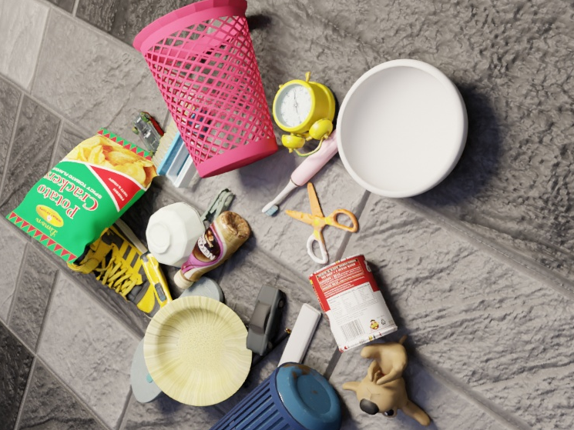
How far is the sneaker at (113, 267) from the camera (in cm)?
129.2
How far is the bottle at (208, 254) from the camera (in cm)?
118.1
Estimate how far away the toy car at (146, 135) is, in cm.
125.2
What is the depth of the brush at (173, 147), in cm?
118.9
